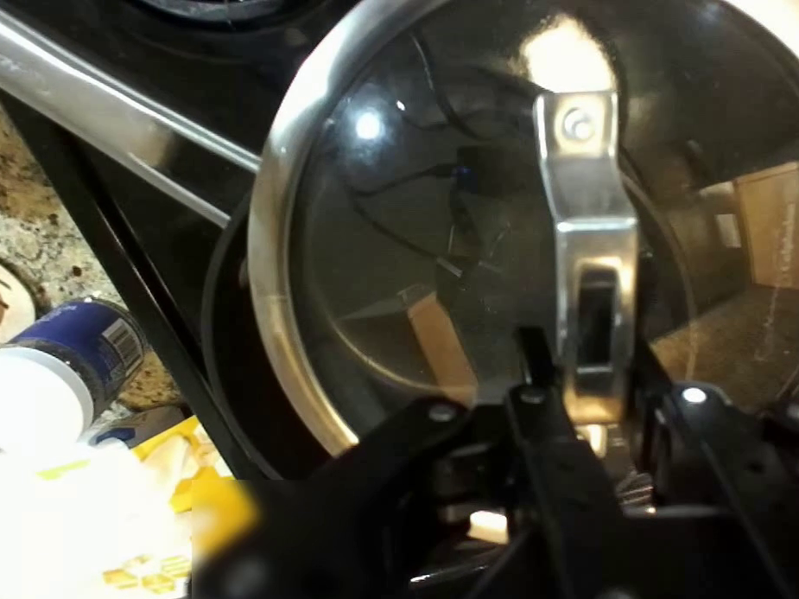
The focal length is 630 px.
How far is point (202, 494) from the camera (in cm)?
41.4
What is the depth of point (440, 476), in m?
0.117
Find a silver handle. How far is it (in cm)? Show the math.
Position in the image: (131, 128)
Endpoints: (68, 129), (102, 71)
Apparent size = √((102 - 68)² + (129 - 71)²) = 67 px
Real size ≈ 2.3 cm
Distance = focal length × real size / apparent size = 630 × 2.3 / 67 = 21.6 cm
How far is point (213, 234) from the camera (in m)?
0.337
